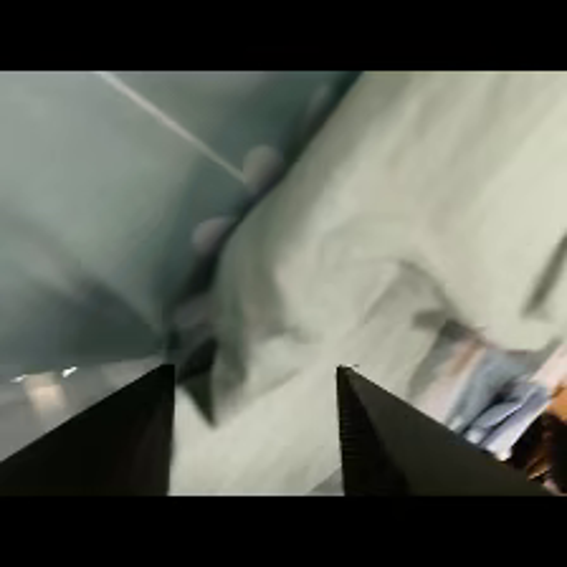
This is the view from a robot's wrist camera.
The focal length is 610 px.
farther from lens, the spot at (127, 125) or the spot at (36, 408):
The spot at (36, 408).
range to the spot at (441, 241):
11 inches.
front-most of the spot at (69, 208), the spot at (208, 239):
The spot at (69, 208).
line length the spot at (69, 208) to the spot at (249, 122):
2 inches.
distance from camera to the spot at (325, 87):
6 inches.
